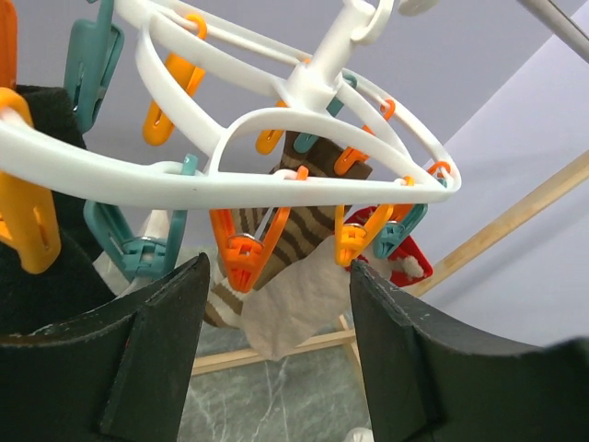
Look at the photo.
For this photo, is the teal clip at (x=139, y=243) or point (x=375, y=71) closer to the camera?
That's the teal clip at (x=139, y=243).
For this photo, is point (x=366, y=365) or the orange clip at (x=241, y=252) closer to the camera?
That's point (x=366, y=365).
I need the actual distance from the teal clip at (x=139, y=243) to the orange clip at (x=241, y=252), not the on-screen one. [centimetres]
Around 4.2 centimetres.
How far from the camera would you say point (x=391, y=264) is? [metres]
Somewhere near 0.281 metres.
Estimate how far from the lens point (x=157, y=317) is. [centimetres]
Somewhere near 9.5 centimetres.
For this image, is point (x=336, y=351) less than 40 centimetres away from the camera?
no
